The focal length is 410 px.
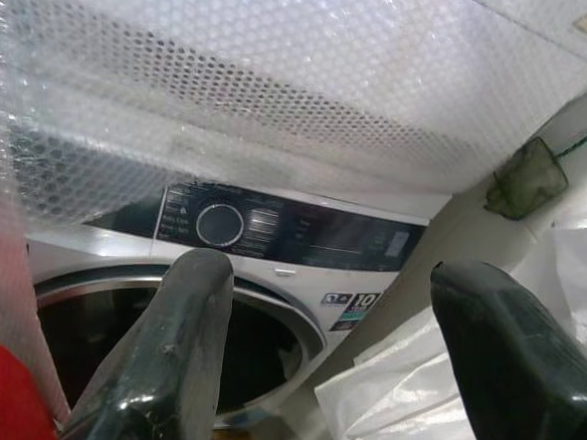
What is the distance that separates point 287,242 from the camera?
48.6 cm

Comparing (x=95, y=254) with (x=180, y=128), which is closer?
(x=180, y=128)

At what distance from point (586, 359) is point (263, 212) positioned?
0.398 metres

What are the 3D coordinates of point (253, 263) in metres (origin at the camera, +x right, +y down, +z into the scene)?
(-0.048, 0.053, 0.491)

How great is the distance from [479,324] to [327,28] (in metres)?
0.265

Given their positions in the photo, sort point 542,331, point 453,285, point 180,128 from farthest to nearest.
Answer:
point 180,128 > point 453,285 > point 542,331

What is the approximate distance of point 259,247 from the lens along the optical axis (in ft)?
1.573

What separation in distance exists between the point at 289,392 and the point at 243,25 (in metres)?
0.690

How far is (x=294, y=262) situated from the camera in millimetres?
509

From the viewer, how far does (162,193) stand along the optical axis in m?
0.396

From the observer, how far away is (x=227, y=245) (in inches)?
18.29

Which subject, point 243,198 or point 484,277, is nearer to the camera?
point 484,277

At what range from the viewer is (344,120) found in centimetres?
34.9

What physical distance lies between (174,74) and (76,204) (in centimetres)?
15.4

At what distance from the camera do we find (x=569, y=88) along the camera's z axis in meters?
0.357

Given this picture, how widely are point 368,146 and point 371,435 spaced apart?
43.5cm

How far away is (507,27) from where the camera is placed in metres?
0.316

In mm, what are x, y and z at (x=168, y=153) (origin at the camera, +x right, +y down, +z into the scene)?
(-112, -60, 366)

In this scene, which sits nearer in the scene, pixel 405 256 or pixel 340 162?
pixel 340 162

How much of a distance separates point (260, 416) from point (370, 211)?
570 mm

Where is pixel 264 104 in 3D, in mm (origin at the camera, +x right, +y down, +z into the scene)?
(-23, -94, 333)

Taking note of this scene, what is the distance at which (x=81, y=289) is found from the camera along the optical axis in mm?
441

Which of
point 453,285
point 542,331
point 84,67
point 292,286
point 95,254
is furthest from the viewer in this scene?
point 292,286
